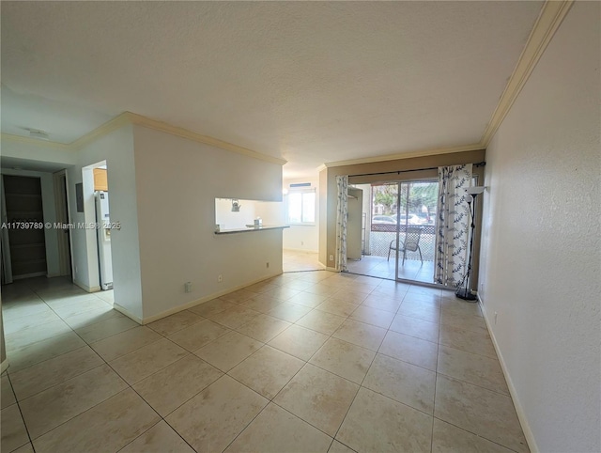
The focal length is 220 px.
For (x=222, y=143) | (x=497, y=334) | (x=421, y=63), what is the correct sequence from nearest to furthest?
1. (x=421, y=63)
2. (x=497, y=334)
3. (x=222, y=143)

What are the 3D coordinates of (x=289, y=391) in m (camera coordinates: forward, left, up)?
(1.77, 0.09, -1.30)

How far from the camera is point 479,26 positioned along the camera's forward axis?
4.41 ft

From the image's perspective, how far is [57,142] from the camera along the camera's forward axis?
363 centimetres

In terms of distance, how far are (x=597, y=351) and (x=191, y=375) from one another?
2482 millimetres

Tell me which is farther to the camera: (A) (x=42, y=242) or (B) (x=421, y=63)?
(A) (x=42, y=242)

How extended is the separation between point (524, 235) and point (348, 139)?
248cm

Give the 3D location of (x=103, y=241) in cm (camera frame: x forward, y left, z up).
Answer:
(392, 343, -25)

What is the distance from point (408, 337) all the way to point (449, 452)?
1.25m

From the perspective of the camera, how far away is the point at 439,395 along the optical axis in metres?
1.74

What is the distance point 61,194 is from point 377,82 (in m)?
6.19

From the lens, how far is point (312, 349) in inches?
90.7

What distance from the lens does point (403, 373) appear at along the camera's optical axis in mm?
1969

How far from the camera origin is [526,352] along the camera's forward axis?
1.51 meters

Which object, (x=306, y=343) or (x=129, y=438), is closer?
(x=129, y=438)

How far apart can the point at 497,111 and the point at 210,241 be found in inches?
156

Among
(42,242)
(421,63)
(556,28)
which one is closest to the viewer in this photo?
(556,28)

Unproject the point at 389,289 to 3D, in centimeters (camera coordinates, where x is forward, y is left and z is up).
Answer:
(407, -161, -115)

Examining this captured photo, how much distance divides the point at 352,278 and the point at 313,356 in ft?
9.07

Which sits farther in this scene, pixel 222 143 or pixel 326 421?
pixel 222 143

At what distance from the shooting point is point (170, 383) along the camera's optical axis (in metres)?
1.84

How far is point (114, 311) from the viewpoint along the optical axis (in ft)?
10.3

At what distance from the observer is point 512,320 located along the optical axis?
1820 mm
